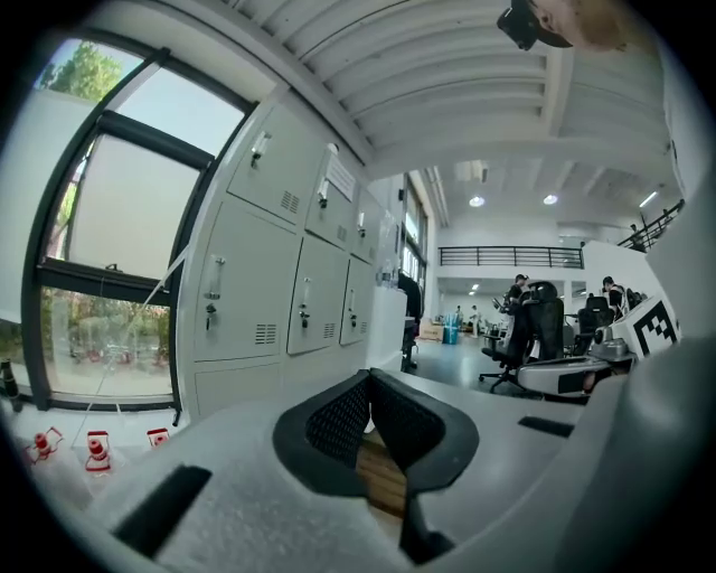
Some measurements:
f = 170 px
Query: Where in the image do you see any locker, and how far from the camera (in millimeters)?
Result: (281, 259), 521 mm
Query: What's the distance to pixel (328, 141) from the camera position? In millimeters, please. Answer in a sentence.
Result: From where the picture was taken, pixel (328, 141) is about 1235 mm away.
